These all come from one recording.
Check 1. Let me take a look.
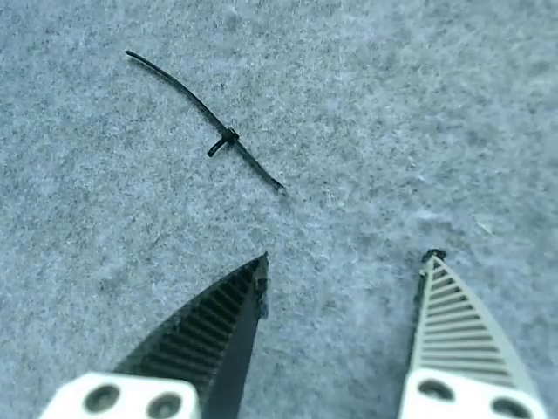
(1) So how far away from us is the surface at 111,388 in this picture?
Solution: 7.3 cm.
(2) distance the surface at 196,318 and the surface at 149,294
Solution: 6.8 cm.
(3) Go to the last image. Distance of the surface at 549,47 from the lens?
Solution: 12.0 cm.
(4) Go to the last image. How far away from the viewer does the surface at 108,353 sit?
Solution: 16.0 cm.
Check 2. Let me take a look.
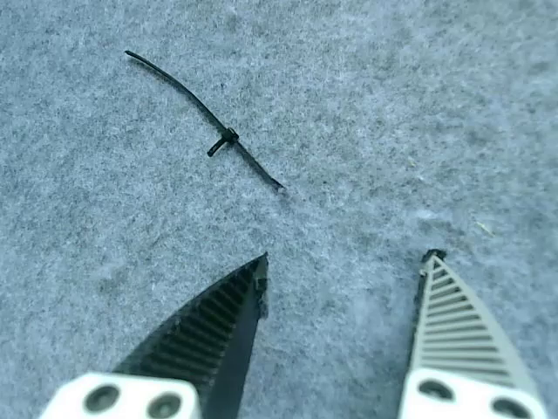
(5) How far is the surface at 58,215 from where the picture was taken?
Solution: 18.5 cm.
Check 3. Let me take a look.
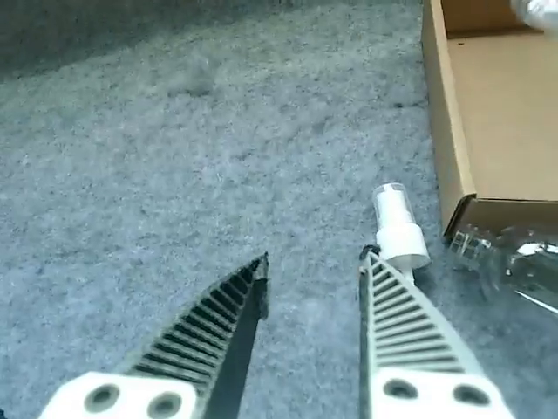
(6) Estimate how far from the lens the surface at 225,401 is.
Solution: 9.0 cm.
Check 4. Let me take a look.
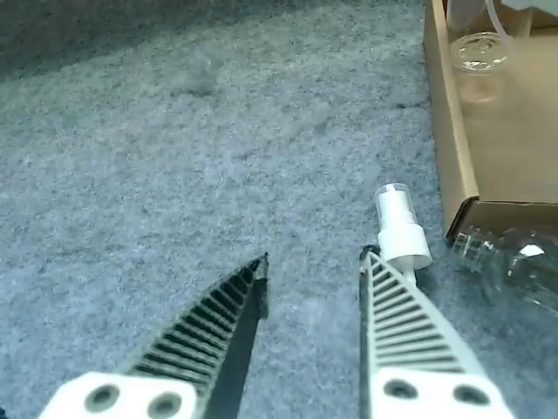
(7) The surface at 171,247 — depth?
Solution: 22.7 cm.
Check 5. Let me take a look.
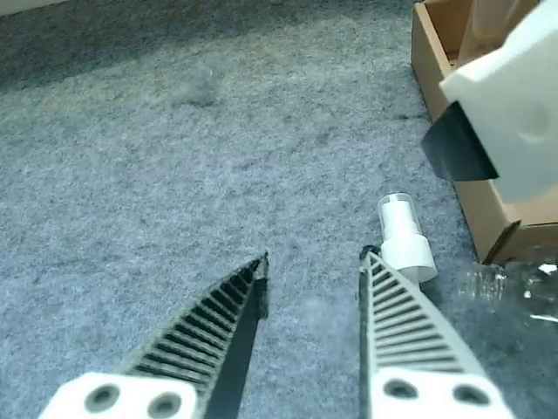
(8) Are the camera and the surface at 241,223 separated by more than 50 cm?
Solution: No.
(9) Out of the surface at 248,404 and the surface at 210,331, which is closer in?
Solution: The surface at 210,331.
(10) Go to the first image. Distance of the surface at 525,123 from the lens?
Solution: 11.9 cm.
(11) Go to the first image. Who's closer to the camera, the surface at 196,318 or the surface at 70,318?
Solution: The surface at 196,318.
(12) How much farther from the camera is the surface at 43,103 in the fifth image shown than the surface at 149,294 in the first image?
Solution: 15.6 cm.
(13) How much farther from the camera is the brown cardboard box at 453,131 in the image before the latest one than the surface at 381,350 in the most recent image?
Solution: 9.1 cm.
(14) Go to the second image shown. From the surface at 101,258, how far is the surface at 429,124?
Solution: 14.1 cm.
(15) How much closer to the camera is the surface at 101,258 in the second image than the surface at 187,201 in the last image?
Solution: 6.9 cm.
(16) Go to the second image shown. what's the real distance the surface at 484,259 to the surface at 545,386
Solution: 3.7 cm.
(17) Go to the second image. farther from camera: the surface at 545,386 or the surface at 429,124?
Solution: The surface at 429,124.
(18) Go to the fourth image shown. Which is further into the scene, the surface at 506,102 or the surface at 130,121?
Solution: The surface at 130,121.
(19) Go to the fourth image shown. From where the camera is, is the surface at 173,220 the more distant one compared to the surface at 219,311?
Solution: Yes.
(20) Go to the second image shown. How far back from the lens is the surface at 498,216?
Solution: 11.7 cm.
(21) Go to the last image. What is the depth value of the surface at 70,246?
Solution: 23.7 cm.
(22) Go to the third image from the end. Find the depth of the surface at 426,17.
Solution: 24.2 cm.
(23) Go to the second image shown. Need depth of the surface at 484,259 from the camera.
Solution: 11.7 cm.
